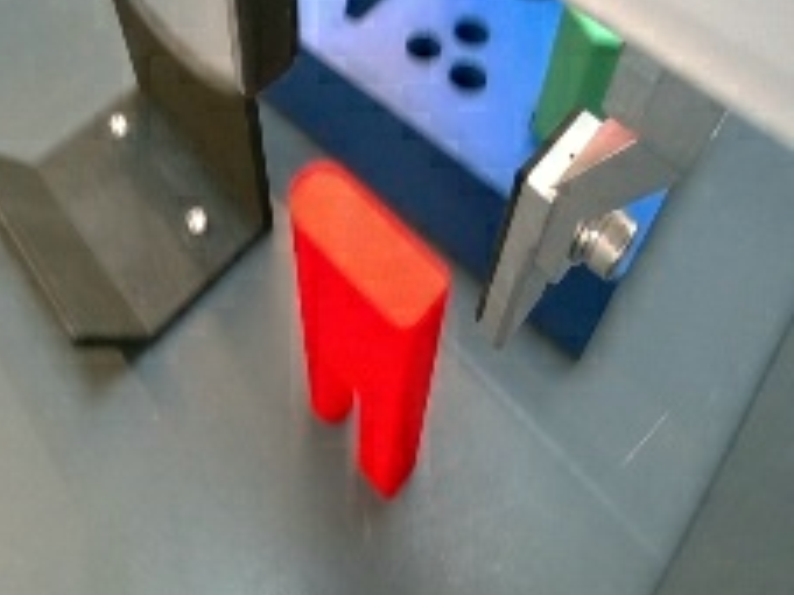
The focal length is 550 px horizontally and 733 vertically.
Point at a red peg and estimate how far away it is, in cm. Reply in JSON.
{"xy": [372, 295], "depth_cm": 15.0}
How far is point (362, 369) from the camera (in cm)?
17.7
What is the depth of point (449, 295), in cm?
26.9
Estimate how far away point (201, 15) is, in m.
0.372
